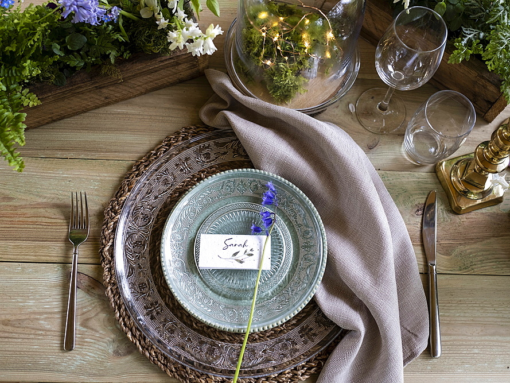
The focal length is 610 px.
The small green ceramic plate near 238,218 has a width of 19.7 centimeters.
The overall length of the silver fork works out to 19.3 centimeters.
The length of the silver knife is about 20.6 centimeters.
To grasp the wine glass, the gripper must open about 7.2 centimeters.
